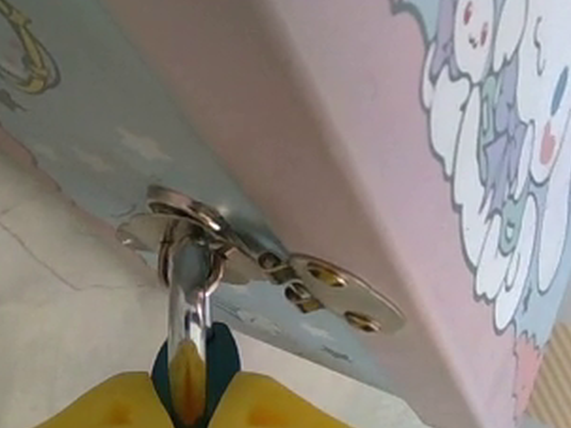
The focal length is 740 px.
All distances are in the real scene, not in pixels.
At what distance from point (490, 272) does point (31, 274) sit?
8.7 cm

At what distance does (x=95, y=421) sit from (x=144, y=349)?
0.107m

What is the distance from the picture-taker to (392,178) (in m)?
0.067

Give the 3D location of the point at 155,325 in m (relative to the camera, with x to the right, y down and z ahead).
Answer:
(-0.033, 0.027, 0.185)

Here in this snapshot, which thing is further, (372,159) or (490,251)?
(490,251)

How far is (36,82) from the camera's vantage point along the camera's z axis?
0.071m

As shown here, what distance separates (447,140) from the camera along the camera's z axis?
76mm

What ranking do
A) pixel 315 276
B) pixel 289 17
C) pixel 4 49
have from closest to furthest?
1. pixel 289 17
2. pixel 4 49
3. pixel 315 276

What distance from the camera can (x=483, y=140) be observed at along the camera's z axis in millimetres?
86

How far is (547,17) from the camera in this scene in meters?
0.095

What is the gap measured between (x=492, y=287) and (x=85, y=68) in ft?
0.224

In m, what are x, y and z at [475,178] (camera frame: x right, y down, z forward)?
(0.021, -0.004, 0.087)

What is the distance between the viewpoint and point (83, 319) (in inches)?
6.36

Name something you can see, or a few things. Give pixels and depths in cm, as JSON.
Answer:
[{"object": "padlock", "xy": [208, 353], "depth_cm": 8.7}, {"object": "metal hasp", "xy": [283, 279], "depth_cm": 9.4}]

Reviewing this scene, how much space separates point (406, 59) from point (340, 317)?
0.047 m

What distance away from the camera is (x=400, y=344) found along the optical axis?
10.2 cm

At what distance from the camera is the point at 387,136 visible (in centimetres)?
6.3

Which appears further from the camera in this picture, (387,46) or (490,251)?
(490,251)
